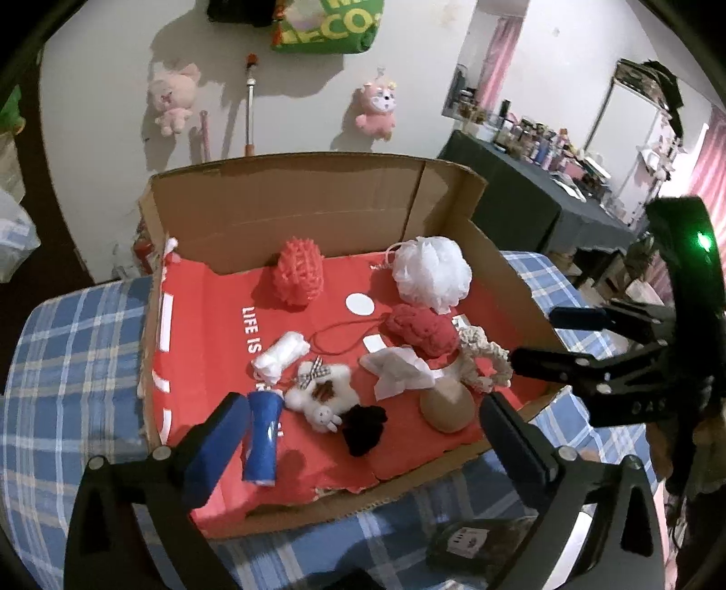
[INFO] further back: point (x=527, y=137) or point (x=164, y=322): point (x=527, y=137)
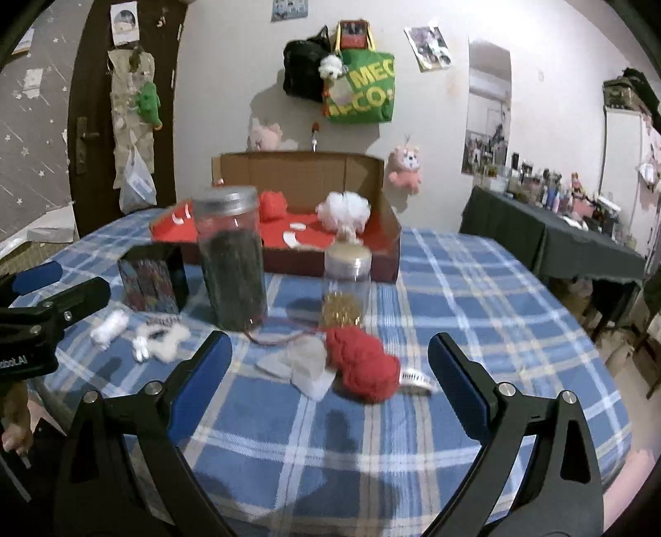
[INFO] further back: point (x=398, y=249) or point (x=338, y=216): point (x=338, y=216)
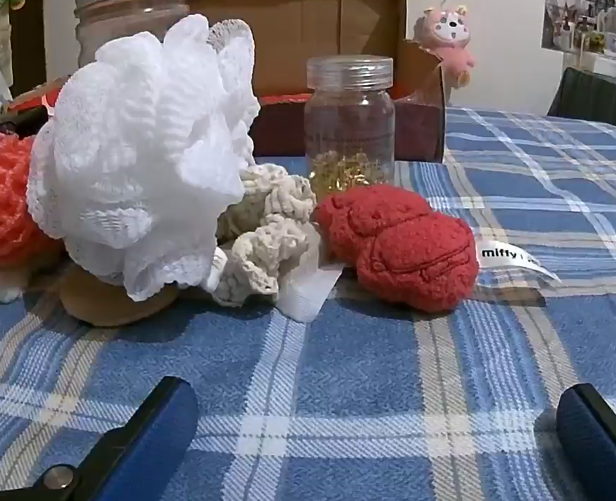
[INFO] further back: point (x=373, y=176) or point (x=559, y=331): point (x=373, y=176)
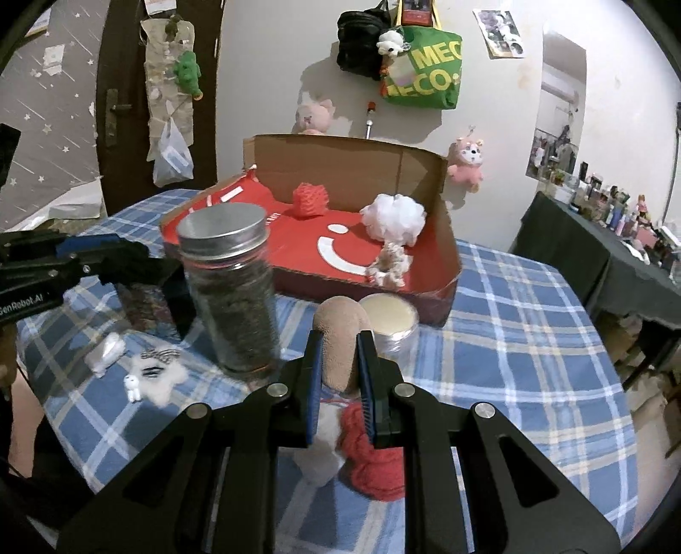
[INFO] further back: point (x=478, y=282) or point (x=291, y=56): point (x=291, y=56)
